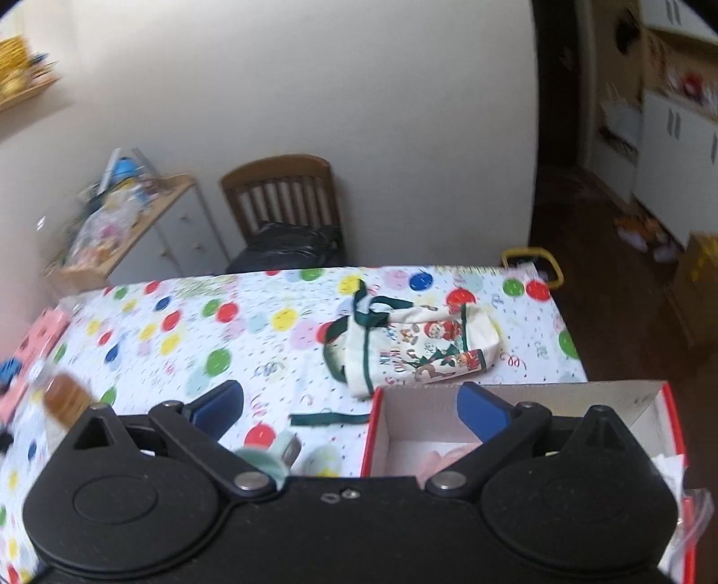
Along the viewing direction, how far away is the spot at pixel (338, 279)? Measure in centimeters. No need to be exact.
~52 cm
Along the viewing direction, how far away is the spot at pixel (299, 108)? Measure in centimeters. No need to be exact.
~91 cm
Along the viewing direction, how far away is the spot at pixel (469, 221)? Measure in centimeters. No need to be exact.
~115 cm
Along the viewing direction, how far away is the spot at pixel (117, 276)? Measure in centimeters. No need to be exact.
~73 cm
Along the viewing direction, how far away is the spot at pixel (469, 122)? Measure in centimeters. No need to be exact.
~90 cm
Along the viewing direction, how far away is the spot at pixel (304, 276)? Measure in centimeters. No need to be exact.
~55 cm
